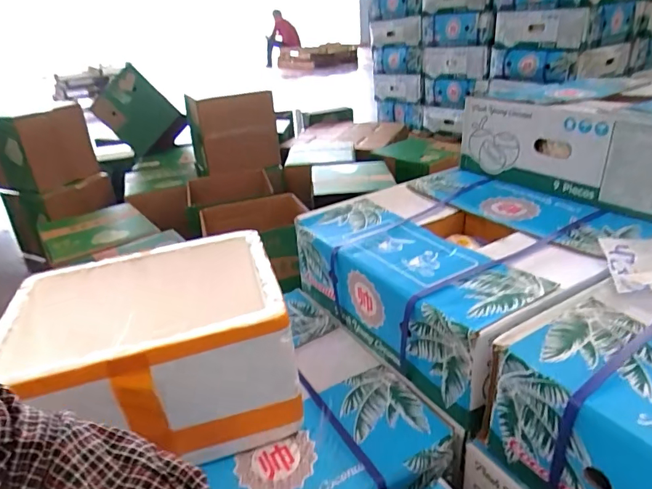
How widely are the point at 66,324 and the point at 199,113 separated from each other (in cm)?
102.5

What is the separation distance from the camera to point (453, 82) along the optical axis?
236.6cm

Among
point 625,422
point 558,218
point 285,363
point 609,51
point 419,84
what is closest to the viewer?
point 625,422

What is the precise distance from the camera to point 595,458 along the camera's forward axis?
0.430m

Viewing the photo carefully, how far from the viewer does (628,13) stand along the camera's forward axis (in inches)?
75.63

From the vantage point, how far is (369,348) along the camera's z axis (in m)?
0.752

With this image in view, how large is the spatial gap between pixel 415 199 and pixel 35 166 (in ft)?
4.308

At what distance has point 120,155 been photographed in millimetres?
1881

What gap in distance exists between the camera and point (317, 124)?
7.853 ft

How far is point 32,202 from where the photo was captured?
1526 mm

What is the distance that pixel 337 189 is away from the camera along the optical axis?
1.374 m

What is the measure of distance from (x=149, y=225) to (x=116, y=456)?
1.001 metres

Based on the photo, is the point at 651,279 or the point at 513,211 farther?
the point at 513,211

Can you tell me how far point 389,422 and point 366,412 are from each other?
3.4 cm

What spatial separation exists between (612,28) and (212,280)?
2.029 metres

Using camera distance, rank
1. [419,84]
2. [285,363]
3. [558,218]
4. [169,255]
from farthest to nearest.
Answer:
[419,84], [558,218], [169,255], [285,363]

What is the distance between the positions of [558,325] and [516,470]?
0.571 ft

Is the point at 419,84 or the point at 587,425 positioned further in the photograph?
the point at 419,84

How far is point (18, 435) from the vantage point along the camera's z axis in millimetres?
321

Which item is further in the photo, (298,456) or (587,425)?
(298,456)

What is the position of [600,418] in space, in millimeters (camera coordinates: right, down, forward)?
(251, 159, 420)

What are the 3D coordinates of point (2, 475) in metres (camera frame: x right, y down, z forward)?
(-0.220, 0.156, 0.309)

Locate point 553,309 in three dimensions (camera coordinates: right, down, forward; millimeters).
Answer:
(274, 79, 556)
